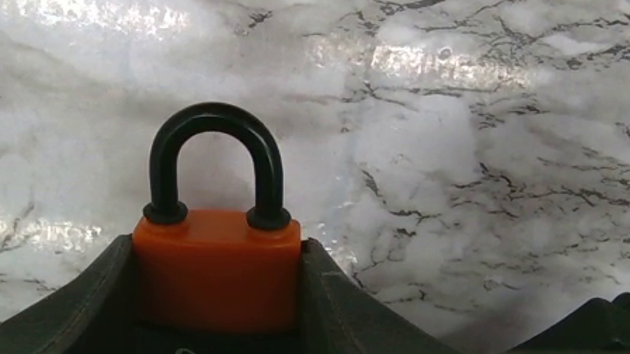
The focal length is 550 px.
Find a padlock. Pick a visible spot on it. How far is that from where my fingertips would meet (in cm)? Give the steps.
Where the fingertips would meet: at (221, 254), depth ≈ 14.9 cm
Padlock: at (218, 270), depth ≈ 13.2 cm
Ahead = object depth − fingertip depth = 13.2 − 14.9 = -1.7 cm
Right of the fingertips ≈ 0.0 cm
Down from the fingertips ≈ 0.2 cm
Distance = √(ahead² + right² + down²) = √((-1.7)² + 0.0² + 0.2²) = 1.7 cm
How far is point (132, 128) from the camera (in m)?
0.172
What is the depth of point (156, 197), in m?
0.135
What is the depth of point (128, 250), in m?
0.133
